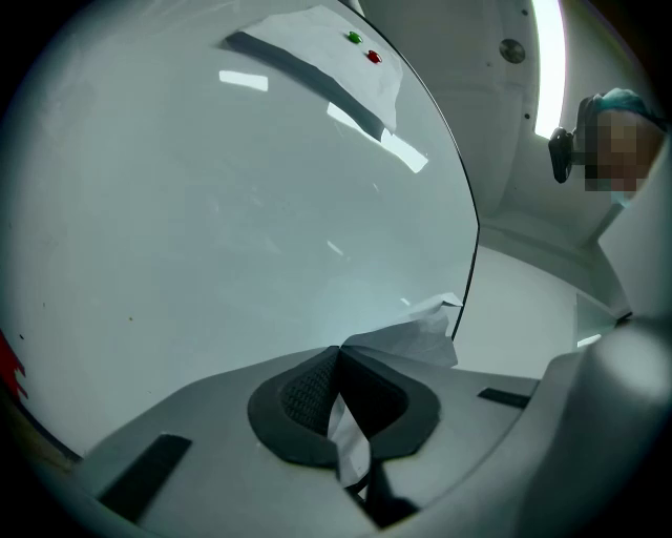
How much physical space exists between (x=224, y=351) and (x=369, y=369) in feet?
0.284

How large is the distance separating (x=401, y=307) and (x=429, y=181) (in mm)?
202

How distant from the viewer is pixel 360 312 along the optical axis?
0.140 m

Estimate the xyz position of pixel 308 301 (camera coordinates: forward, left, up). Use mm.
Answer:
(110, 20, -23)

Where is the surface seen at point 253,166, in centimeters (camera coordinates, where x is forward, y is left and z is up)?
(8.2, 5.2, 6.3)

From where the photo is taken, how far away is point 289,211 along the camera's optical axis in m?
0.098

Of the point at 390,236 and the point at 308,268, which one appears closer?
the point at 308,268

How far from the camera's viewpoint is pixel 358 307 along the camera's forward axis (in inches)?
5.44

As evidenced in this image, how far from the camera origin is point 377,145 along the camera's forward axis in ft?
0.465

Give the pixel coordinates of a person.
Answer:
(622,145)

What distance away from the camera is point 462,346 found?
84.6 cm

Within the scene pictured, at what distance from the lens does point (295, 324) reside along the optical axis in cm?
10.6

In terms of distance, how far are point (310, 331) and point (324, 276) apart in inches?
1.67

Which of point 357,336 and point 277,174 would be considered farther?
point 357,336

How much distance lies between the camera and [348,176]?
0.123 metres

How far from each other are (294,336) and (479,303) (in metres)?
1.373

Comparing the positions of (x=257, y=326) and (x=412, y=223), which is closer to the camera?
(x=257, y=326)

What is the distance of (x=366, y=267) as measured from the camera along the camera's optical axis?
0.141m
